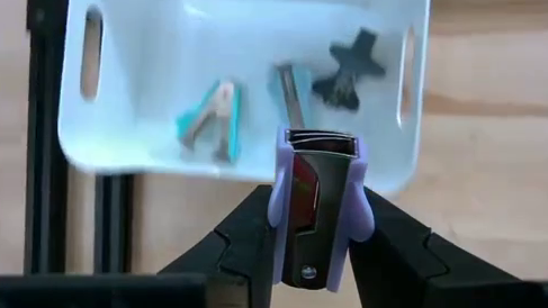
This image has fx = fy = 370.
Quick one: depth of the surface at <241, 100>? 0.278 m
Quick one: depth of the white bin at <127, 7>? 0.249 m
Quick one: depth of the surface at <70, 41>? 0.210 m
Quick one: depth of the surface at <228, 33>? 0.281 m
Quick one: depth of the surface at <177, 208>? 0.286 m
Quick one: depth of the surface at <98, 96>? 0.235 m
